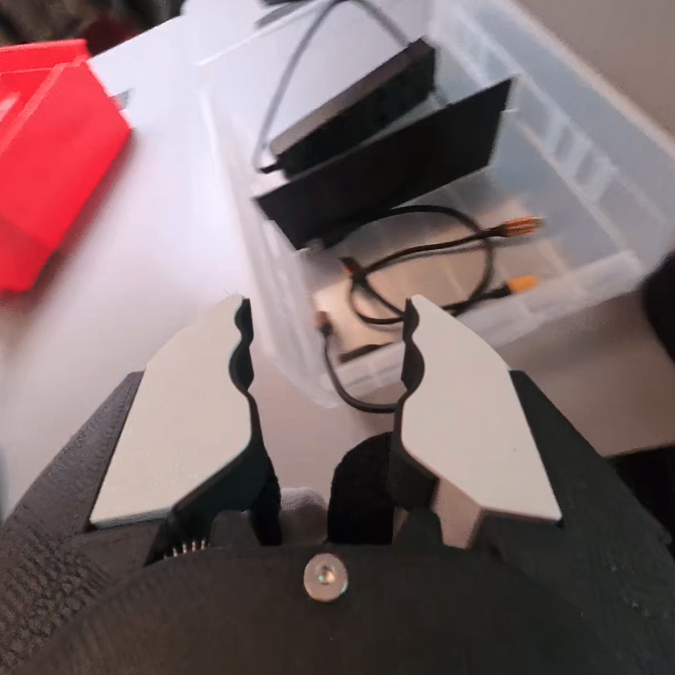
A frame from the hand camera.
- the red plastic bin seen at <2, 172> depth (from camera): 36.1 cm
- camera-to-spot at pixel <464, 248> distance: 28.9 cm
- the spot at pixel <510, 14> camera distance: 22.8 cm
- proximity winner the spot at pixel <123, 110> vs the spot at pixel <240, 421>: The spot at pixel <240, 421>
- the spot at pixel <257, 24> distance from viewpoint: 47.8 cm
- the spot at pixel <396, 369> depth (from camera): 22.7 cm
